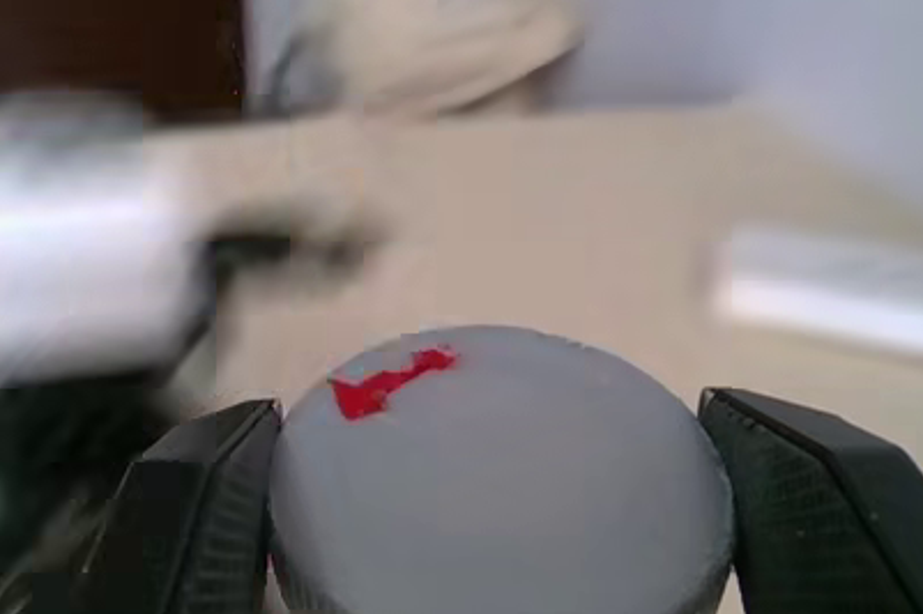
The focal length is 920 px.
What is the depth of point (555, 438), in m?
0.10
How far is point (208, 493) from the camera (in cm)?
7.7
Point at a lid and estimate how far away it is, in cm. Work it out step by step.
Position in the image: (498, 516)
Endpoints: (272, 524), (733, 524)
Size in the image = 733 - 272 = 461 px
Real size ≈ 4.6 cm
Depth = focal length · real size / size in the image = 920 · 4.6 / 461 = 9.2 cm
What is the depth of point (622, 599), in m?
0.08
